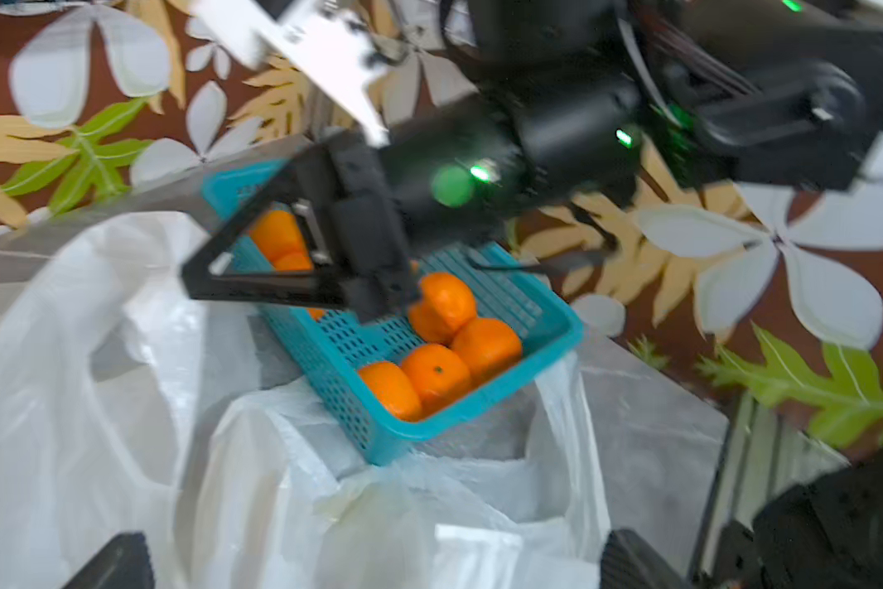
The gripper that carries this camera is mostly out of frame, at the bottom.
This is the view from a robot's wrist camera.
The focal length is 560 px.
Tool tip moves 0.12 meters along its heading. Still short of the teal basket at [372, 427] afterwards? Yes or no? yes
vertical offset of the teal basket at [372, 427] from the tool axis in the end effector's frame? 0.229 meters down
